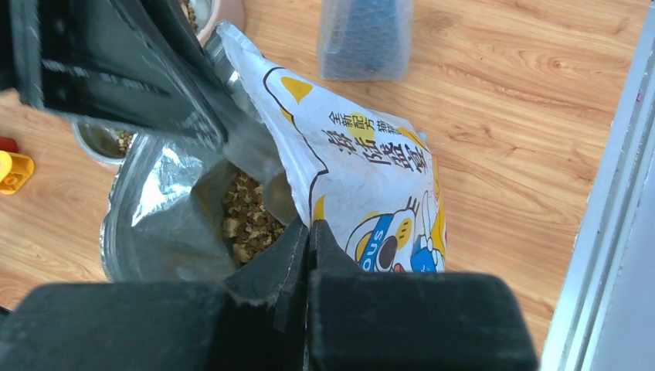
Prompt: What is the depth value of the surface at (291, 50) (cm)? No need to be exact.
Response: 46

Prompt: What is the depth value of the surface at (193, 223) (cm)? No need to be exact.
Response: 25

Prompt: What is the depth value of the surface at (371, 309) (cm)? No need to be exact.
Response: 3

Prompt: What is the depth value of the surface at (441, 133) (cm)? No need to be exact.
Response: 43

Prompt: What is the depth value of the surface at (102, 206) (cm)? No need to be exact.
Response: 46

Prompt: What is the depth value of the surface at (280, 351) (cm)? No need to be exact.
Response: 6

